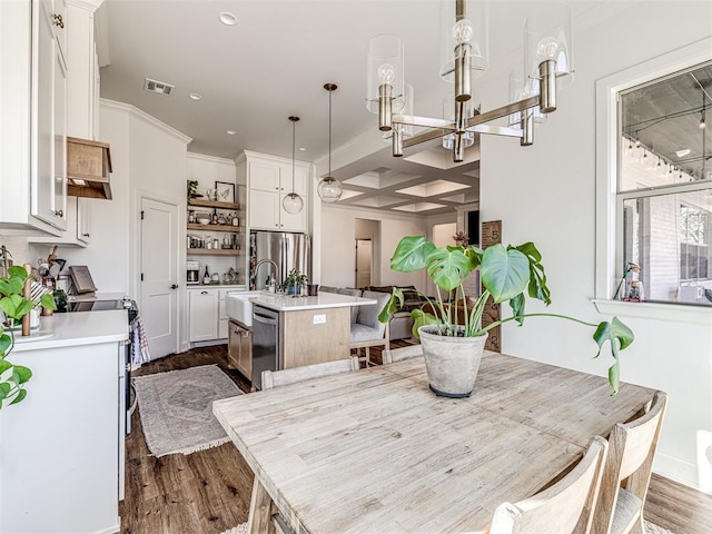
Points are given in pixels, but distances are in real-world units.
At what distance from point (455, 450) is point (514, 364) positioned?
0.98 metres

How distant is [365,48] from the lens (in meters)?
2.80

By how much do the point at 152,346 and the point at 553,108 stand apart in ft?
15.9

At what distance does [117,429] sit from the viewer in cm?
160

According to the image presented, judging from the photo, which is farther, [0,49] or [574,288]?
[574,288]

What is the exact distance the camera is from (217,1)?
90.3 inches

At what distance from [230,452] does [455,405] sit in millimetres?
1790

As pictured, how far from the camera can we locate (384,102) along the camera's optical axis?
1475mm

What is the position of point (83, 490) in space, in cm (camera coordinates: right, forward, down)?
(-120, 152, 98)

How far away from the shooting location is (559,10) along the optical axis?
4.37ft

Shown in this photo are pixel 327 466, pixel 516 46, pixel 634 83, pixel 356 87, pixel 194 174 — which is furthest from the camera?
pixel 194 174

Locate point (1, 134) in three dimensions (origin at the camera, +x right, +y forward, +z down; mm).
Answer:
(-1268, 1231, -476)

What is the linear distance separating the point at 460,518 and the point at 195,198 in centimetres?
553

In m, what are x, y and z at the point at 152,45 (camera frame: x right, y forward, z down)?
(-1.63, 2.76, -1.78)

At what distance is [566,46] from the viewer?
139 cm

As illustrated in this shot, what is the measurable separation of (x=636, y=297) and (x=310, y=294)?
261cm

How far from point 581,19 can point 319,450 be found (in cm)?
305

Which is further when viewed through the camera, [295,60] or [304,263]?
[304,263]

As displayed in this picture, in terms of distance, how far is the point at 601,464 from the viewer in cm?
76

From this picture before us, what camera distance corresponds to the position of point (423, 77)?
319 centimetres

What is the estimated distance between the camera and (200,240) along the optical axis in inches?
217

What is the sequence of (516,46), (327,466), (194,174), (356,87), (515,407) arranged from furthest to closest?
(194,174), (356,87), (516,46), (515,407), (327,466)

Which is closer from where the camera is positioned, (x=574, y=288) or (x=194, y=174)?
(x=574, y=288)
